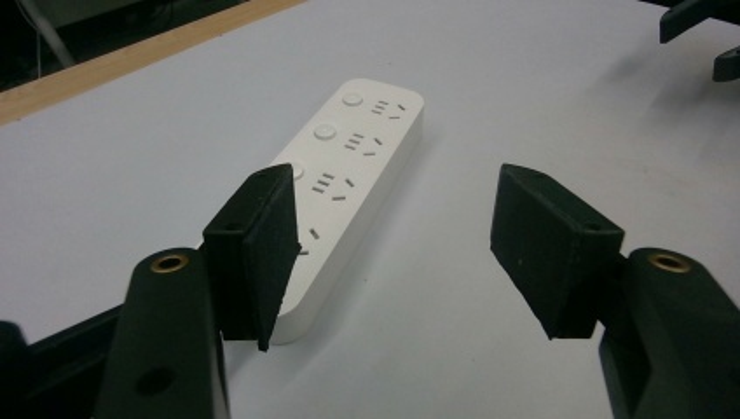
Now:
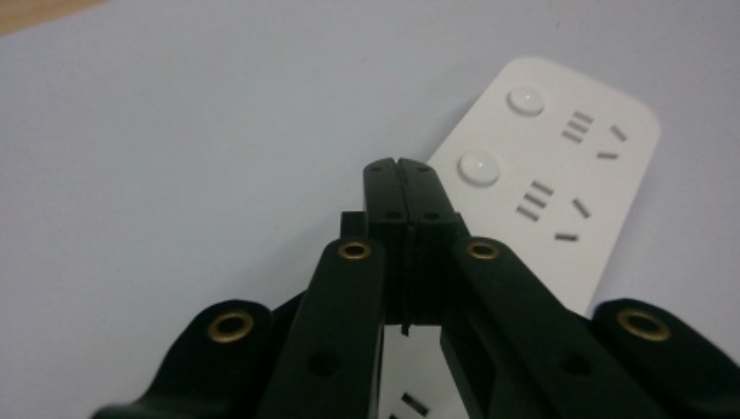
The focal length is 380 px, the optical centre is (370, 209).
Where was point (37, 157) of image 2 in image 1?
[64, 175]
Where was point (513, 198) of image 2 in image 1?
[342, 141]
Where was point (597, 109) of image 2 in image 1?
[391, 97]
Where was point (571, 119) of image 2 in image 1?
[376, 104]
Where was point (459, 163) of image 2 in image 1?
[314, 130]
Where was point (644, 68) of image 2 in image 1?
[443, 81]
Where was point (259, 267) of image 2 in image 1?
[213, 208]
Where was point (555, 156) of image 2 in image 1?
[366, 121]
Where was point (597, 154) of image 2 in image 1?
[389, 117]
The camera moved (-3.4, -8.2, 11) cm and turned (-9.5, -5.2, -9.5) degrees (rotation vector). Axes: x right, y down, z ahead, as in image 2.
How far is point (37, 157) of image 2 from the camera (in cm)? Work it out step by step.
Match in image 1: (64, 175)
Lens distortion: small
Corrected for the turn = (64, 175) rotated by (9.5, 5.2, 9.5) degrees = (121, 68)
Parallax in y = 68 - 157 = -89 px
Pixels from centre = 68 - 209 = -141 px
Depth = (focal length * move down - pixels from centre * move ahead) / parallax = (380 * (-8.2) - (-141) * 11) / (-89) = (-3116 - (-1551)) / (-89) = -1565 / (-89) = 17.6 cm
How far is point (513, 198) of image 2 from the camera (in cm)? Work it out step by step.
Match in image 1: (342, 141)
Lens distortion: small
Corrected for the turn = (342, 141) rotated by (9.5, 5.2, 9.5) degrees = (393, 73)
Parallax in y = 73 - 198 = -125 px
Pixels from centre = 73 - 209 = -136 px
Depth = (focal length * move down - pixels from centre * move ahead) / parallax = (380 * (-8.2) - (-136) * 11) / (-125) = (-3116 - (-1496)) / (-125) = -1620 / (-125) = 13.0 cm
